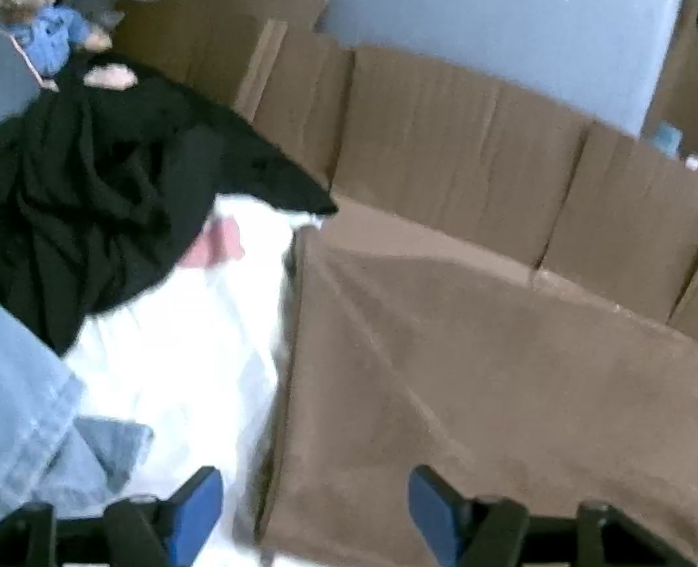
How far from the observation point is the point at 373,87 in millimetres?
571

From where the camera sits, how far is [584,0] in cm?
46.7

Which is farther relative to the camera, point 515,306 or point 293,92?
point 293,92

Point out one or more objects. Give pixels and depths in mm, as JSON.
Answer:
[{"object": "brown garment", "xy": [515, 398], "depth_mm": 383}, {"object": "white bedsheet", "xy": [189, 344], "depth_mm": 335}, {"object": "blue shirt", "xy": [45, 17], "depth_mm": 437}, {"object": "crumpled black garment", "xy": [103, 212], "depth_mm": 308}]

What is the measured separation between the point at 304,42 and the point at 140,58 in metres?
0.245

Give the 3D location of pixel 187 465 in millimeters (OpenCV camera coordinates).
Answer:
(-100, 111, 273)

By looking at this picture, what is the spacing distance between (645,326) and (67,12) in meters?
0.805

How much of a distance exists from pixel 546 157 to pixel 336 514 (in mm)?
475

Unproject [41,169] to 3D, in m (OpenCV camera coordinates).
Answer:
(-0.234, -0.098, 0.316)

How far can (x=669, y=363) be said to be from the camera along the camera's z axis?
18.29 inches

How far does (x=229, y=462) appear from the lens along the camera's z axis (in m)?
0.282

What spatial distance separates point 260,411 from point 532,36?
524 mm

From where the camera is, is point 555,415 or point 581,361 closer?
point 555,415

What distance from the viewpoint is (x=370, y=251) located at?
567mm

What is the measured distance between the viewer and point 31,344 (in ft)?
0.864

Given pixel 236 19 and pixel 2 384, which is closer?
pixel 2 384

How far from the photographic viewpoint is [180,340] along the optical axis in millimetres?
335

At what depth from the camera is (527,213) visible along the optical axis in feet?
1.925
